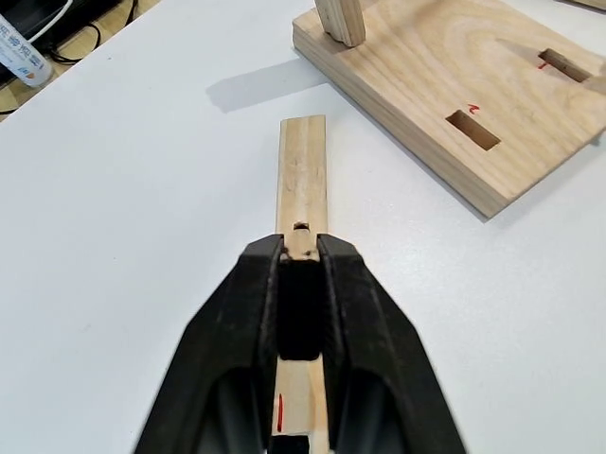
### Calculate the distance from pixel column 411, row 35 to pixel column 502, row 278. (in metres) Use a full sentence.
The Euclidean distance from pixel column 411, row 35 to pixel column 502, row 278 measures 0.191 m.

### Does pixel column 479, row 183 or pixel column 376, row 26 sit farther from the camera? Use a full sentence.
When pixel column 479, row 183 and pixel column 376, row 26 are compared by camera distance, the farther is pixel column 376, row 26.

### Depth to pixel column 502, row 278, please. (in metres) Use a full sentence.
Pixel column 502, row 278 lies at roughly 0.176 m from the camera.

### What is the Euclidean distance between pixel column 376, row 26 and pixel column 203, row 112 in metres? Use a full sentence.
A string stretched from pixel column 376, row 26 to pixel column 203, row 112 would measure 0.161 m.

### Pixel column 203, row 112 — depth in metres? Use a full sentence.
From where the picture was taken, pixel column 203, row 112 is about 0.259 m away.

